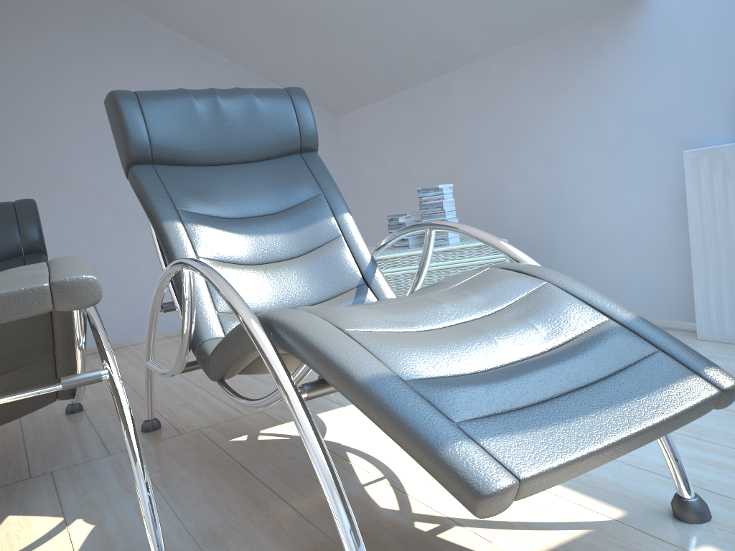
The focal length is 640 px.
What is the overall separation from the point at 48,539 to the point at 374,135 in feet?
12.3

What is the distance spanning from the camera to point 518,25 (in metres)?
3.28

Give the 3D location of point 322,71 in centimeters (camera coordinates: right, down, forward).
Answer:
(-32, -144, 448)

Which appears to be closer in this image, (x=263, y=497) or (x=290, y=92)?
(x=263, y=497)

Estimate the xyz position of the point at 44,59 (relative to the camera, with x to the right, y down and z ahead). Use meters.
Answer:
(-2.10, -1.40, 4.14)

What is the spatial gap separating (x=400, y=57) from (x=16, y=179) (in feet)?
8.42

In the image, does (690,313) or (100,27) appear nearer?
(690,313)

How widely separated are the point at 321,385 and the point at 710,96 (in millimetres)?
2288

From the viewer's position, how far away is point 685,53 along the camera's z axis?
105 inches

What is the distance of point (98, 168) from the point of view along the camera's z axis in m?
4.32

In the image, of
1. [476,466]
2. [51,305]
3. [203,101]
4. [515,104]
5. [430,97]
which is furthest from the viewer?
[430,97]

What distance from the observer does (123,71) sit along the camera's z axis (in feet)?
14.4

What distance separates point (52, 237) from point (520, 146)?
3.03 meters

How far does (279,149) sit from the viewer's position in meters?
2.40

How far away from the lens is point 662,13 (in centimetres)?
273

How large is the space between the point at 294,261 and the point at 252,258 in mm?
143

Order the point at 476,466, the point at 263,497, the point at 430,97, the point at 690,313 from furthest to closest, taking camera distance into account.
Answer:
the point at 430,97, the point at 690,313, the point at 263,497, the point at 476,466

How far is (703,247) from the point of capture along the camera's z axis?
2.62m

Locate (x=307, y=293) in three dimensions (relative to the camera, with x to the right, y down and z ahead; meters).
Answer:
(-0.20, 0.06, 2.08)

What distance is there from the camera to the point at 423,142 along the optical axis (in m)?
4.32

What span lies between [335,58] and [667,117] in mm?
2235

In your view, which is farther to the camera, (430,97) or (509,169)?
(430,97)

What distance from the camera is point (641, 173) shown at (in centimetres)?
294
